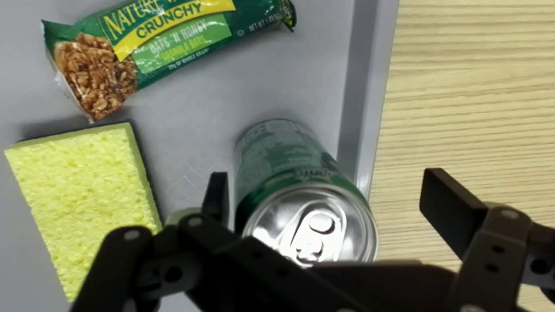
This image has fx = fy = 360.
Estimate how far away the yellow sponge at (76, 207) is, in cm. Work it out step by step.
Real size ≈ 7.3 cm
Edge pixels: (36, 225), (145, 178)
Size in the image = √((145 - 36)² + (225 - 178)²) = 119 px
Distance = focal length × real size / size in the image = 360 × 7.3 / 119 = 22.1 cm
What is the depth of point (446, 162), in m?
0.250
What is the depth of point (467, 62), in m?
0.227
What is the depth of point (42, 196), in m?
0.212
